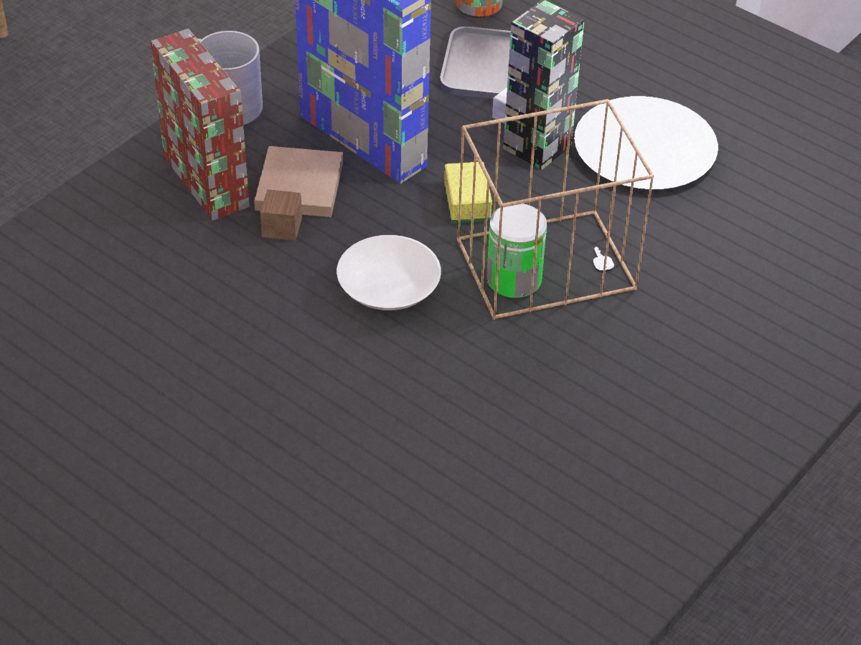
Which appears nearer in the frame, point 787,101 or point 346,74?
point 346,74

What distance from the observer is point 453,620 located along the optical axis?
6.444 ft

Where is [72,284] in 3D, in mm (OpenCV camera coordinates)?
(-477, -51, 2322)

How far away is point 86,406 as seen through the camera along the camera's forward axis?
2.173 m

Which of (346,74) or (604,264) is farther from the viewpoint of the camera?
(346,74)

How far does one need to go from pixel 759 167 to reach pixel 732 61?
0.815ft

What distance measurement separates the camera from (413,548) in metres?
2.032

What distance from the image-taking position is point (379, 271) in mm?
2344

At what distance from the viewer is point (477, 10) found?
273.6 centimetres

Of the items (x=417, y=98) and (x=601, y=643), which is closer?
(x=601, y=643)

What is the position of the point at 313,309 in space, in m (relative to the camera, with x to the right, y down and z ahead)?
(-0.155, -0.018, 2.299)

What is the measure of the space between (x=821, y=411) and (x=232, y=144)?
848 mm

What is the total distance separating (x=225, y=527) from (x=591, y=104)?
0.735 m

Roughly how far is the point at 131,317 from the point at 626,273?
26.07 inches

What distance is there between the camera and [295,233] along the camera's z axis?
237.9 centimetres

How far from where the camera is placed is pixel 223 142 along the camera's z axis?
2.328 meters

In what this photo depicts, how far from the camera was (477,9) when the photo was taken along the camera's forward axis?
273.5 cm
